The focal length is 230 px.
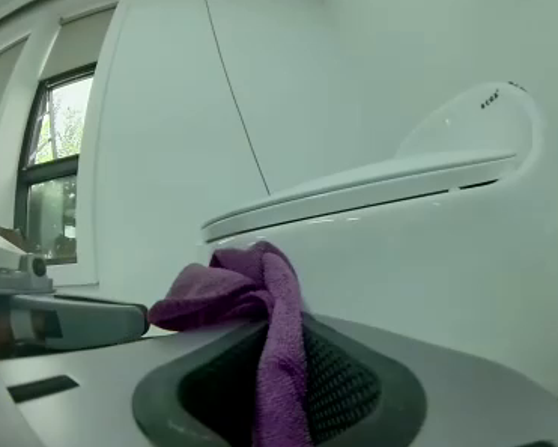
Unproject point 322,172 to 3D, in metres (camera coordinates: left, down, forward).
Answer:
(-0.205, -0.239, 1.035)

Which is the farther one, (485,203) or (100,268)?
(100,268)

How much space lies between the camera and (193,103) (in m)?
0.997

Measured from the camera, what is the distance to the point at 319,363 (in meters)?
0.088

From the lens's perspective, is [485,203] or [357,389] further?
[485,203]

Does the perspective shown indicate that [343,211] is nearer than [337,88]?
Yes

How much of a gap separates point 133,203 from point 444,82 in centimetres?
135.3

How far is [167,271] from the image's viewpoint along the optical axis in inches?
35.46

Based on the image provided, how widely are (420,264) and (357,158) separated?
1.041 metres

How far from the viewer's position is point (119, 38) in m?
0.987

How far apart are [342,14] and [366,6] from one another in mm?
280

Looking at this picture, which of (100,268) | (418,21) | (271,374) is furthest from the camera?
(100,268)

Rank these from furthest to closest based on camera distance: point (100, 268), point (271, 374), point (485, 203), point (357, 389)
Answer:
1. point (100, 268)
2. point (485, 203)
3. point (271, 374)
4. point (357, 389)

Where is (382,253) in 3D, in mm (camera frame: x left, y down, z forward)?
(-67, 20, 139)

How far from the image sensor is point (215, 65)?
3.404ft

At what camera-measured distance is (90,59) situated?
1135mm

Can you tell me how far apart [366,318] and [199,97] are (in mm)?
1198

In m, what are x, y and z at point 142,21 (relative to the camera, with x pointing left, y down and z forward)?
(0.906, -1.285, 1.019)

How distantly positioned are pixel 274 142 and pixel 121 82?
93.3cm

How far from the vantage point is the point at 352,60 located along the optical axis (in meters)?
1.124

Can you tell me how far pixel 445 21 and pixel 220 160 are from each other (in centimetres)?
106.3

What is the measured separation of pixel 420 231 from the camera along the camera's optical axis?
13.4 centimetres

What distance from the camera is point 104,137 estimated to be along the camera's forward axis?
0.921 m
